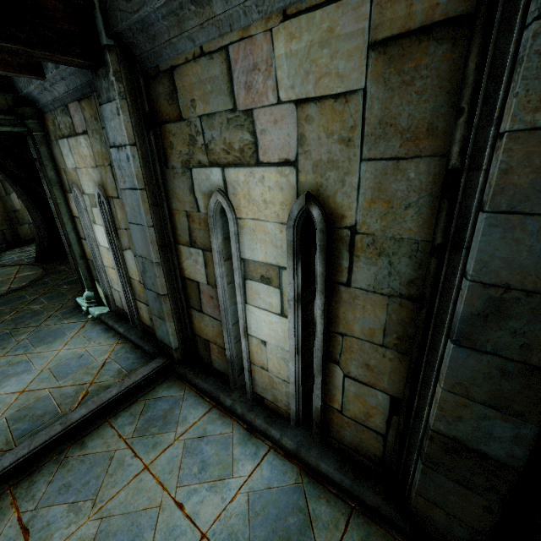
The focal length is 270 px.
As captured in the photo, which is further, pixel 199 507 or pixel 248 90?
pixel 199 507

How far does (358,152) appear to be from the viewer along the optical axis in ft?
5.65

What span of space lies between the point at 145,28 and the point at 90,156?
7.71 feet

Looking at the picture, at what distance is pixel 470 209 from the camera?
1422 millimetres

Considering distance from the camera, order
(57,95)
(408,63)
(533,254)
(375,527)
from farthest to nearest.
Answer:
(57,95) > (375,527) > (408,63) > (533,254)

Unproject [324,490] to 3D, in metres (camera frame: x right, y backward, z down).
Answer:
(0.51, -2.57, 2.10)

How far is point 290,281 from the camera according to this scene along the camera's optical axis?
2363 mm

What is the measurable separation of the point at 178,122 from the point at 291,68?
4.34ft

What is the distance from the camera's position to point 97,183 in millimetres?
4172

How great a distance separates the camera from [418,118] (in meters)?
1.48

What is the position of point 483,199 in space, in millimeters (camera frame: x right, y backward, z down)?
(1039, -1322, -345)

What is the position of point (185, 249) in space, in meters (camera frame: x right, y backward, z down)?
(-1.03, -3.29, -0.25)

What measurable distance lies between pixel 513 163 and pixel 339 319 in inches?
57.3

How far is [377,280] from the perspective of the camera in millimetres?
1926

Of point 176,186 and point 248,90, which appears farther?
point 176,186

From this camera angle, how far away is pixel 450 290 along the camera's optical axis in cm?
161

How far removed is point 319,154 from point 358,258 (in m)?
0.78

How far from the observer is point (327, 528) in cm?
231

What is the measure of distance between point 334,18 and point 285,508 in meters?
3.74

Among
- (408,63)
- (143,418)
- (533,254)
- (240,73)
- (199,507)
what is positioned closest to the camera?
(533,254)

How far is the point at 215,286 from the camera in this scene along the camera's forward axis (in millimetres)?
3148

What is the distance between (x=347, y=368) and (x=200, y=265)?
1950 mm

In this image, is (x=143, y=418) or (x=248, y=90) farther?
(x=143, y=418)
